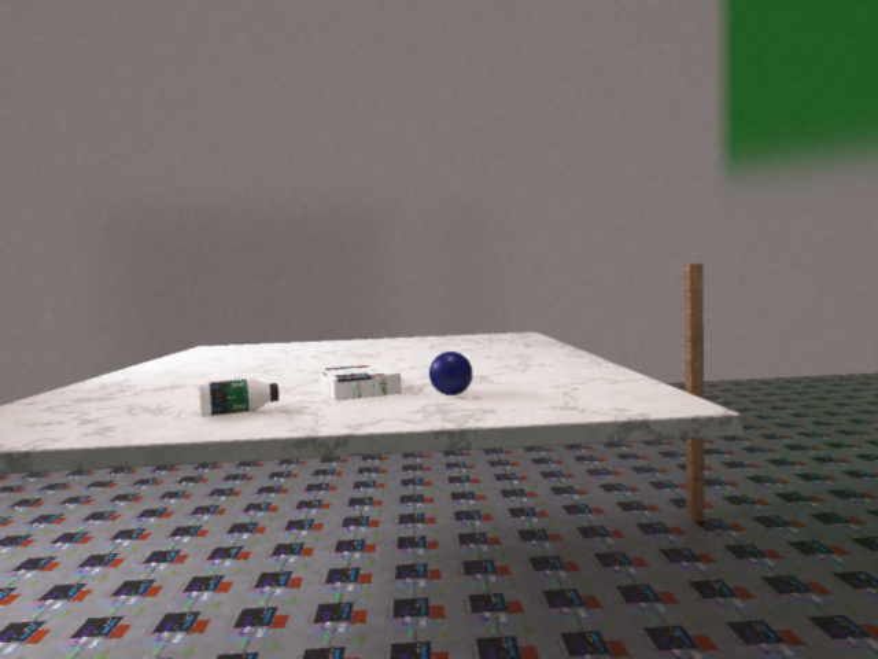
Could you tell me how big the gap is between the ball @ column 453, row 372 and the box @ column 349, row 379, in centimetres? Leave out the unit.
5.6
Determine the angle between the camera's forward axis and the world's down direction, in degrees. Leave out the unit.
86
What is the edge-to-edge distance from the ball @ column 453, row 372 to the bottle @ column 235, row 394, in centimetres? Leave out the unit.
24.6
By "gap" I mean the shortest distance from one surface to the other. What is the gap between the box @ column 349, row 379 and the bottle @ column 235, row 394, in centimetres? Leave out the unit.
9.4
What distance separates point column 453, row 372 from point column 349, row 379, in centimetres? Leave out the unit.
18.2
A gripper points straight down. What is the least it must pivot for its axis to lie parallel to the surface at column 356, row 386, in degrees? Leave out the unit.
0
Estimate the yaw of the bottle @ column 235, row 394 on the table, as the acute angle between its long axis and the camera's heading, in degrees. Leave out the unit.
68
